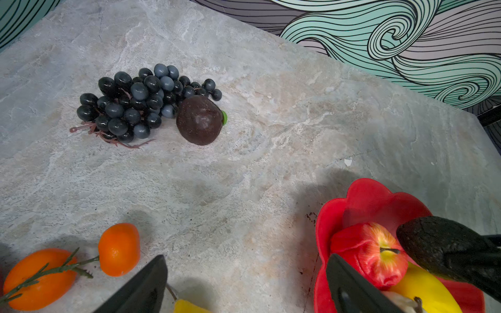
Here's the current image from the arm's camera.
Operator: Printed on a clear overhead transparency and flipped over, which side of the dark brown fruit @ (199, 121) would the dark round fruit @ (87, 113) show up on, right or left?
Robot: right
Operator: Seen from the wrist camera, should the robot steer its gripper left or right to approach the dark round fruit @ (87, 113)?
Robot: left
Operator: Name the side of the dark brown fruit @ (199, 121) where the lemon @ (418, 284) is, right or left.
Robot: right
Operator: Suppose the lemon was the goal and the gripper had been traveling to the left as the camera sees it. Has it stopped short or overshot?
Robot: overshot
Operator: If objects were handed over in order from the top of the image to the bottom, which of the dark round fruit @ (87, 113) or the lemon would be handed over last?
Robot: the lemon
